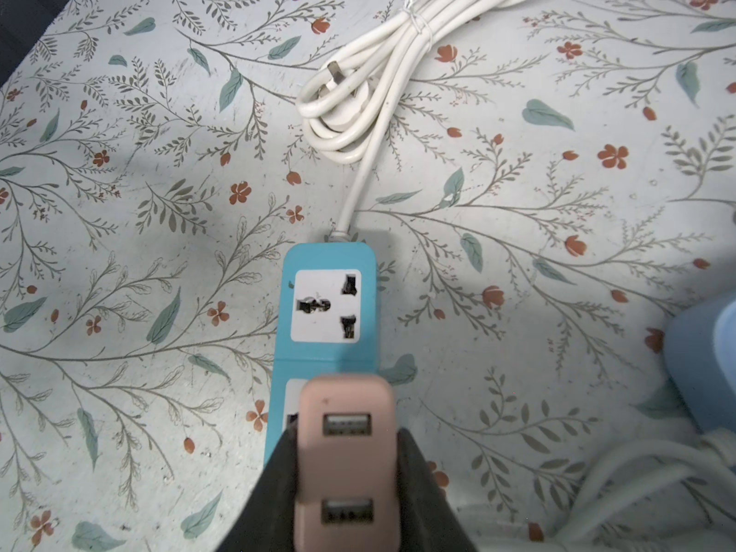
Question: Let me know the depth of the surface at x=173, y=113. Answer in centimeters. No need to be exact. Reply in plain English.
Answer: In this image, the depth of the surface at x=173, y=113 is roughly 24 cm.

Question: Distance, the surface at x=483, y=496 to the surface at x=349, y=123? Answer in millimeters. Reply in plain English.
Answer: A string stretched from the surface at x=483, y=496 to the surface at x=349, y=123 would measure 200 mm.

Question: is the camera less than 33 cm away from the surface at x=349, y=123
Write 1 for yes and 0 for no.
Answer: 1

